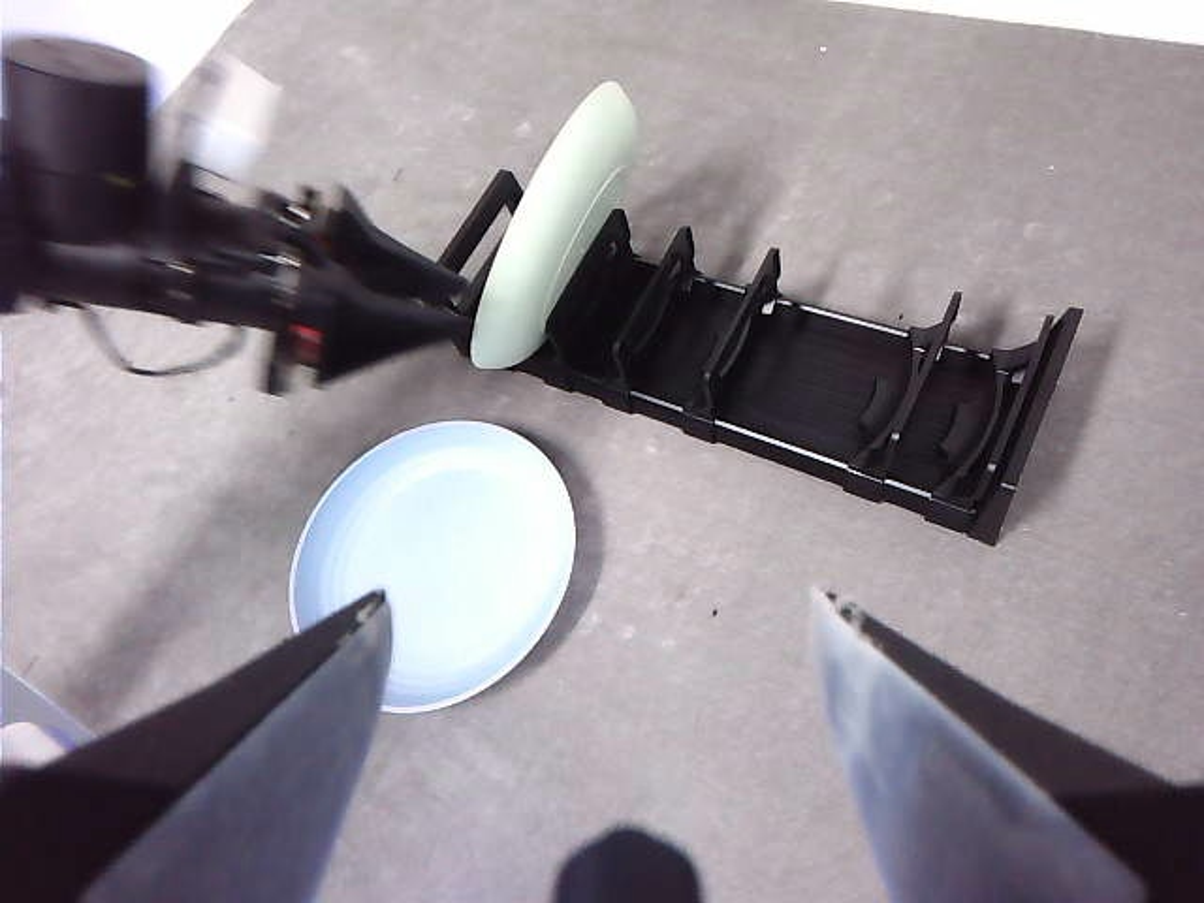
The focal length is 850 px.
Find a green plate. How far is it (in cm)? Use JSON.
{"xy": [555, 215], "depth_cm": 46.2}
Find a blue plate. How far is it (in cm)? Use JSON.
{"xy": [437, 554], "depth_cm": 58.2}
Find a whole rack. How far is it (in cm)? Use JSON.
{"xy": [809, 403], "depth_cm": 56.0}
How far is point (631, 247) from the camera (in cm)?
61.7
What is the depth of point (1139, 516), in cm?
48.5
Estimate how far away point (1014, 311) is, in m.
0.559
